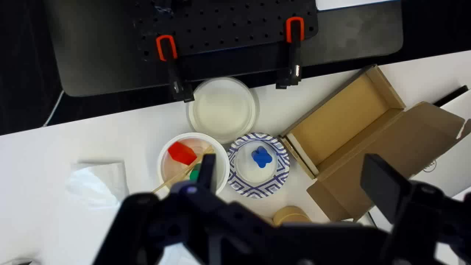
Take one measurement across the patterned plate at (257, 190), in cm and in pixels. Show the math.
Real size: about 15.2 cm
Opposite edges: (258, 133), (258, 198)
Apparent size = 198 - 133 = 65 px
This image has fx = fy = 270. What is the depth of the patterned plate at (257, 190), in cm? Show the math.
Depth = focal length * real size / apparent size = 270 * 15.2 / 65 = 63.1 cm
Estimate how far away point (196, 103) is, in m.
0.626
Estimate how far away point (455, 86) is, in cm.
65.1
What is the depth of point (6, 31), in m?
1.313
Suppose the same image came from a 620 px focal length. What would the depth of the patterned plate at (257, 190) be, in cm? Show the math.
Depth = focal length * real size / apparent size = 620 * 15.2 / 65 = 145.0 cm
